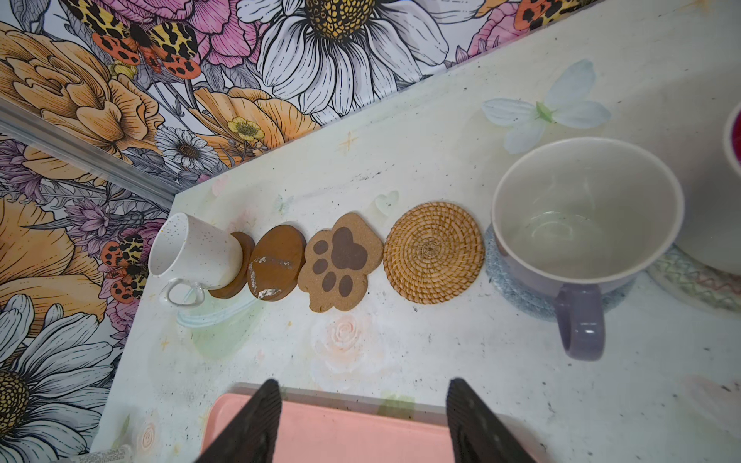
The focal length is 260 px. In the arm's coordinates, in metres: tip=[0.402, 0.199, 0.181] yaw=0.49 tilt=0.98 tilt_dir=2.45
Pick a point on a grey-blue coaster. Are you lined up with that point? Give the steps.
Grey-blue coaster: pixel (531, 303)
Going straight down, the gripper lands at: (455, 377)
Offset right in the image ≈ 0.072 m
Offset up in the image ≈ 0.054 m
Image right, in the arm's axes = (cos(yaw), sin(yaw)) = (cos(0.49), sin(0.49)) = (0.882, 0.471)
Image up, in the arm's axes = (-sin(yaw), cos(yaw)) = (-0.471, 0.882)
Move = offset right × image right + offset up × image up = 0.072 × (0.882, 0.471) + 0.054 × (-0.471, 0.882) = (0.038, 0.082) m
New position = tip + move = (0.402, 0.199) + (0.038, 0.082) = (0.440, 0.281) m
Distance to move = √(0.038² + 0.082²) = 0.090 m
Lined up (within 0.02 m)? 0.090 ≥ 0.02, so no
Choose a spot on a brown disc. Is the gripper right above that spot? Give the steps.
Brown disc: pixel (433, 251)
Going straight down, the gripper lands at: (455, 377)
Offset right in the image ≈ -0.005 m
Offset up in the image ≈ 0.112 m
Image right, in the arm's axes = (cos(yaw), sin(yaw)) = (cos(0.49), sin(0.49)) = (0.882, 0.471)
Image up, in the arm's axes = (-sin(yaw), cos(yaw)) = (-0.471, 0.882)
Move = offset right × image right + offset up × image up = -0.005 × (0.882, 0.471) + 0.112 × (-0.471, 0.882) = (-0.057, 0.096) m
New position = tip + move = (0.402, 0.199) + (-0.057, 0.096) = (0.345, 0.295) m
Distance to move = √((-0.057)² + 0.096²) = 0.112 m
Lined up (within 0.02 m)? 0.112 ≥ 0.02, so no
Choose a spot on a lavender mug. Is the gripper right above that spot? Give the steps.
Lavender mug: pixel (621, 219)
Going straight down, the gripper lands at: (455, 377)
Offset right in the image ≈ 0.133 m
Offset up in the image ≈ 0.094 m
Image right, in the arm's axes = (cos(yaw), sin(yaw)) = (cos(0.49), sin(0.49)) = (0.882, 0.471)
Image up, in the arm's axes = (-sin(yaw), cos(yaw)) = (-0.471, 0.882)
Move = offset right × image right + offset up × image up = 0.133 × (0.882, 0.471) + 0.094 × (-0.471, 0.882) = (0.073, 0.146) m
New position = tip + move = (0.402, 0.199) + (0.073, 0.146) = (0.475, 0.345) m
Distance to move = √(0.073² + 0.146²) = 0.163 m
Lined up (within 0.02 m)? 0.163 ≥ 0.02, so no
